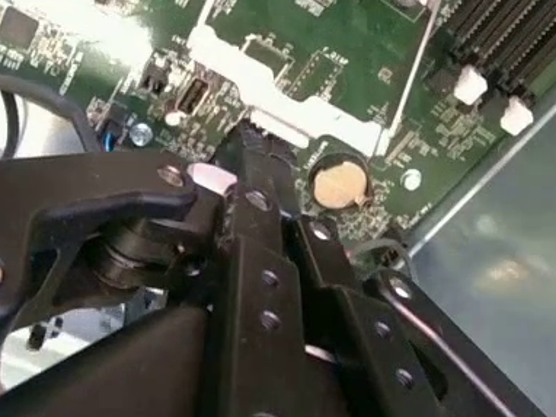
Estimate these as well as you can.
Prompt: Which is at less depth: the spot at pixel 210,347 or the spot at pixel 377,15?
Response: The spot at pixel 210,347.

Prompt: Which is closer to where the photo was taken from, the spot at pixel 280,149 or the spot at pixel 82,212?
Response: The spot at pixel 82,212.

Prompt: Compute the depth of the spot at pixel 408,252 in camera coordinates.
Response: 9 inches.

